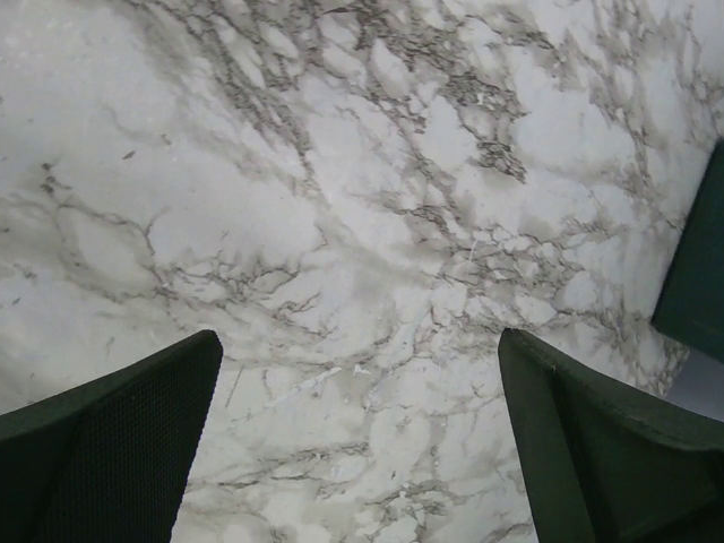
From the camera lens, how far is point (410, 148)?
1.115 ft

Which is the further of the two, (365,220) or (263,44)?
(365,220)

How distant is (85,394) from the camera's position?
9.6cm

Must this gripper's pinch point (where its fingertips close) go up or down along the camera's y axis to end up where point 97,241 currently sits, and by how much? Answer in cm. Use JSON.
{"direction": "up", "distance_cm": 3.6}

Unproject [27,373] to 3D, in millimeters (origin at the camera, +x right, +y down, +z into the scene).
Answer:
(-171, 53, 256)

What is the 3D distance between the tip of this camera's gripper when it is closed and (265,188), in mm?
169

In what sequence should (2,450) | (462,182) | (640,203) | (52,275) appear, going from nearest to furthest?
(2,450) → (52,275) → (462,182) → (640,203)

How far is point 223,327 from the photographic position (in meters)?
0.31

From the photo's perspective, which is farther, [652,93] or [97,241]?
[652,93]

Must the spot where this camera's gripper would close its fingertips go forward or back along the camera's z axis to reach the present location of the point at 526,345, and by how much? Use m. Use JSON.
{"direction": "back", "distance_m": 0.024}

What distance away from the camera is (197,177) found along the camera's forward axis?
0.888 feet

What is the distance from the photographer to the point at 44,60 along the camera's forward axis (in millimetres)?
221

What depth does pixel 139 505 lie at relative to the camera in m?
0.10

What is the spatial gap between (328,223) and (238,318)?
0.275ft

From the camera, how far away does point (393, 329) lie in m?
0.39

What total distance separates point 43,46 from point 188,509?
287 millimetres

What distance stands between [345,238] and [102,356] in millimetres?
161

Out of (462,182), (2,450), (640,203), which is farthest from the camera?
(640,203)

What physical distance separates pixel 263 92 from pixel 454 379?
11.72 inches

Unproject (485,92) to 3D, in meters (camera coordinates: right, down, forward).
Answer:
(0.092, -0.133, 0.360)

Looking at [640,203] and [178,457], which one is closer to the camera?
[178,457]

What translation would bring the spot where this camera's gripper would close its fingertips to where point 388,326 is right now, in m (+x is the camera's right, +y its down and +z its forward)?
(0.022, 0.022, 0.233)

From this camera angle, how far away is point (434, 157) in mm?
355

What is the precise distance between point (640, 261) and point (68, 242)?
577mm

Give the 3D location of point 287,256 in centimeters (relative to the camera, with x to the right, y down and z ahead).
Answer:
(-4.7, -1.0, 31.6)

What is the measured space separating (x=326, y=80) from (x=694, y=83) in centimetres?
44.8

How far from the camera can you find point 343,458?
0.40 m
